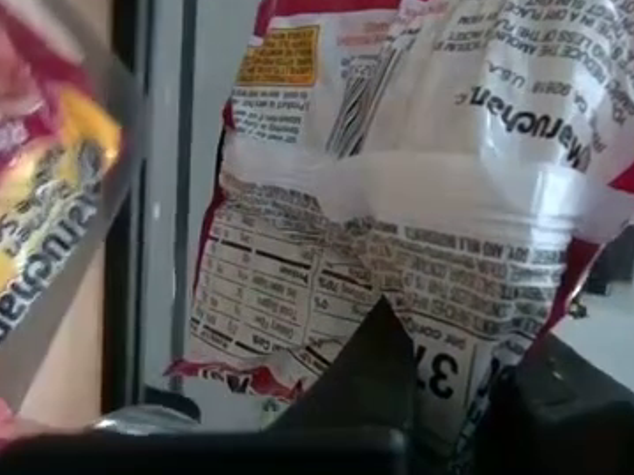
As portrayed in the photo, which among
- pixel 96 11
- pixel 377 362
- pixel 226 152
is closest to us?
pixel 377 362

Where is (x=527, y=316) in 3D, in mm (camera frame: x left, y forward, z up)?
(-27, 71, -10)

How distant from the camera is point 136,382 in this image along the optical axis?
0.409 meters

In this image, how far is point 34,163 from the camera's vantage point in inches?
8.68

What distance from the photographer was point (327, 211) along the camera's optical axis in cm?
10.1

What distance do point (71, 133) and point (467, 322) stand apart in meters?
0.206

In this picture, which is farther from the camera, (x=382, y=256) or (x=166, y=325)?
(x=166, y=325)

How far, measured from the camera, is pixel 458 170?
74 mm

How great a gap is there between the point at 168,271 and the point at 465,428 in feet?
1.211

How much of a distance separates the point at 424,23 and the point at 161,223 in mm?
337

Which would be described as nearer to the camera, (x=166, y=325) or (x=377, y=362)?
(x=377, y=362)

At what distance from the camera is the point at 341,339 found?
0.105 meters

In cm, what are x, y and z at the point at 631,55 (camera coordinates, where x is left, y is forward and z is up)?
(-4.1, 7.0, 2.4)

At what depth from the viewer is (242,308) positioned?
0.118m

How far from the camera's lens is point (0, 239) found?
21.1 cm

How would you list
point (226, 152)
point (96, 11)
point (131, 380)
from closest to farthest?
point (226, 152), point (96, 11), point (131, 380)

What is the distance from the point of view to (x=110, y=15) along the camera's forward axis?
339 millimetres

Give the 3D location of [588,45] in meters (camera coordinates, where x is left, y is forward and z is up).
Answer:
(-0.035, 0.070, 0.025)

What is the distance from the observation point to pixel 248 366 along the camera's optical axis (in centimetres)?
11.7

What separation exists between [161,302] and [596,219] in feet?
1.234

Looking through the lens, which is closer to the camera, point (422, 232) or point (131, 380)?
point (422, 232)

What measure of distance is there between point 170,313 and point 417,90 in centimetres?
37.3

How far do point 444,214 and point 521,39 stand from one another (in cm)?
2.6
